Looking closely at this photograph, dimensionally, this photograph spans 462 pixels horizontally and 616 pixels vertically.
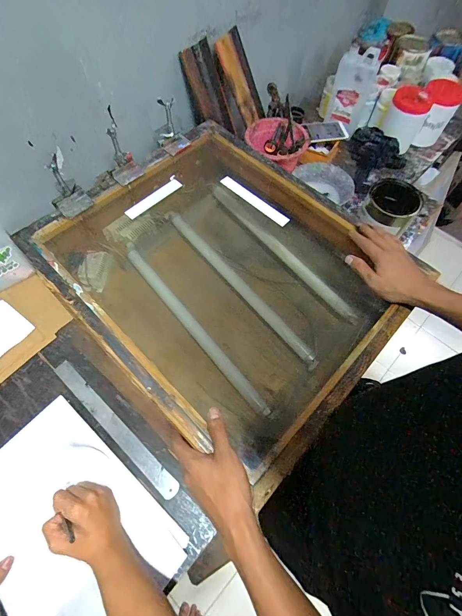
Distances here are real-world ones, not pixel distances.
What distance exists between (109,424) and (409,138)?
1032 mm

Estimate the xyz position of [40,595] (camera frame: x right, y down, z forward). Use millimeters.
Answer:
(-274, 412, 446)

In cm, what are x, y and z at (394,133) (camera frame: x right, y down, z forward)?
(43.9, -46.9, 83.5)

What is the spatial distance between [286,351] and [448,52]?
973 mm

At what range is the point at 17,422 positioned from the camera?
56.5 centimetres

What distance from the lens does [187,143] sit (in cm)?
66.9

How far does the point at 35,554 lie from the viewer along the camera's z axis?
47.1 centimetres

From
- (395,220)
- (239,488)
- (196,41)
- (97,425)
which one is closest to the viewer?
(239,488)

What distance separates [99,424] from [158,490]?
159mm

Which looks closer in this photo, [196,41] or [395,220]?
[395,220]

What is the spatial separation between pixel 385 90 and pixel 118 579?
1216 millimetres

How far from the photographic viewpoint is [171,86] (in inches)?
27.97

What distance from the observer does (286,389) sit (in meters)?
0.583

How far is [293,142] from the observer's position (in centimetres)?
73.7

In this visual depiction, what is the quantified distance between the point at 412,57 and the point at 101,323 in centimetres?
109.3

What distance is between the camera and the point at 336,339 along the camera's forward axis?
62.8 centimetres

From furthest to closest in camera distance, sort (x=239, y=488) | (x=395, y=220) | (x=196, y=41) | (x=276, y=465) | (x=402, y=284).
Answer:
1. (x=196, y=41)
2. (x=395, y=220)
3. (x=402, y=284)
4. (x=276, y=465)
5. (x=239, y=488)

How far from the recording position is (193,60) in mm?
684

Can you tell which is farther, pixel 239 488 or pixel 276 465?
pixel 276 465

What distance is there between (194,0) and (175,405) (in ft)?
2.558

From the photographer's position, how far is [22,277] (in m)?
0.683

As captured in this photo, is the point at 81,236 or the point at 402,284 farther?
the point at 81,236

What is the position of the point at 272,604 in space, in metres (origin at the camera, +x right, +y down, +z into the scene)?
(0.041, 0.290, 0.304)
